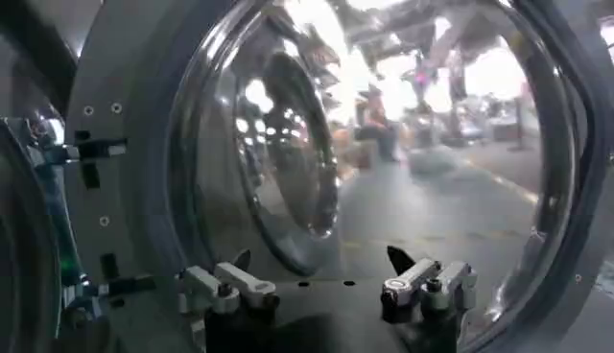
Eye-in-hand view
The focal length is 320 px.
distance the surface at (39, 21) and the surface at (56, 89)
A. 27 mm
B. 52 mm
B
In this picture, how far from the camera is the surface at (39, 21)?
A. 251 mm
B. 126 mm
A
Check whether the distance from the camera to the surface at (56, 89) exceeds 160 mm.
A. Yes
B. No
A
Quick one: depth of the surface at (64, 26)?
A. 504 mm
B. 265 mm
B
